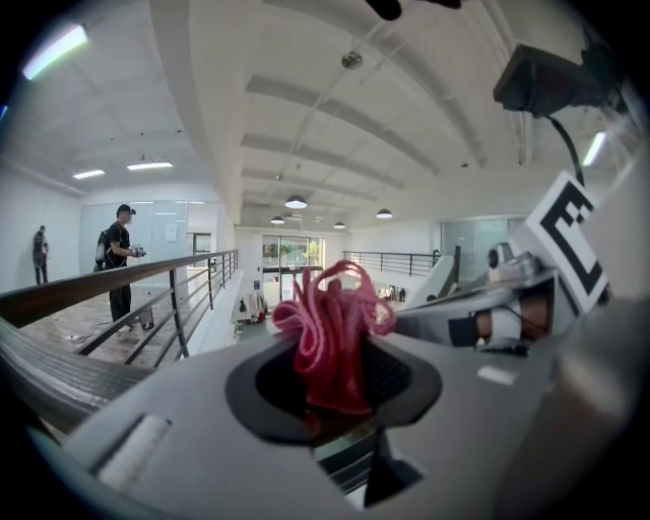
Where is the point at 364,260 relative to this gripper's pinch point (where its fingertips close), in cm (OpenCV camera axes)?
(183.0, 33.7, 718.2)

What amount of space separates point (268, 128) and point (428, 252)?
19.644 feet

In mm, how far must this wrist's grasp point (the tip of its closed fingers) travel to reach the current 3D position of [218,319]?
2451

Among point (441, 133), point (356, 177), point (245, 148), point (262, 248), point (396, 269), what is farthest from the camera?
point (262, 248)

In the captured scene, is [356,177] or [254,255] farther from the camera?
[254,255]

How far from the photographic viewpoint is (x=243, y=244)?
649.3 centimetres

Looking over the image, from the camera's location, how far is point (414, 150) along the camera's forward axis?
321.4 cm

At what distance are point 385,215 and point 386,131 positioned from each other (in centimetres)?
255.2

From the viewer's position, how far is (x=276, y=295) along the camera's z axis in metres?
7.448

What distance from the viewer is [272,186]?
5.085 m

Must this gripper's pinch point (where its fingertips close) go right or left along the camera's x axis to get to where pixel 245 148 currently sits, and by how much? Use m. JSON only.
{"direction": "left", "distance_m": 2.045}

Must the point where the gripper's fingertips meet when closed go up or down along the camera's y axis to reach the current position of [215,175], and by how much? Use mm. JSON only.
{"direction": "up", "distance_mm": 1128}

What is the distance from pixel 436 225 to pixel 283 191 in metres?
6.168

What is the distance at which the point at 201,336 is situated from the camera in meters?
1.249

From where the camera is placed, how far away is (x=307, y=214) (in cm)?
664.2

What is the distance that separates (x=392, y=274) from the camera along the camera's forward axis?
596.7 cm

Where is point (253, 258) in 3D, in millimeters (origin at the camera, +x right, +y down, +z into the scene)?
(-3419, 281, 6739)

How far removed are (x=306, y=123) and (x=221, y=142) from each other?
1912 millimetres

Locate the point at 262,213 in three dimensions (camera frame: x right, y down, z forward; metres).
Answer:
(-2.981, -1.811, 6.704)

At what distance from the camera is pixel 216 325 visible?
5.330ft

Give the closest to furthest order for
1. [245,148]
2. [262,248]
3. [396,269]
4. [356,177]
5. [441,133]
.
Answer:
[441,133] → [245,148] → [356,177] → [396,269] → [262,248]

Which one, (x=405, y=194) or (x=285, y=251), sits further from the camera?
(x=285, y=251)

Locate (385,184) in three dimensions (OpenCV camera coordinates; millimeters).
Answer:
(2052, -2374, 4855)

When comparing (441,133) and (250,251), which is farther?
(250,251)

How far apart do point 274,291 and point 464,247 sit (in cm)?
865.9

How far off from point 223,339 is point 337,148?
450.5 centimetres

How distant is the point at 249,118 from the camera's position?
226.9 centimetres
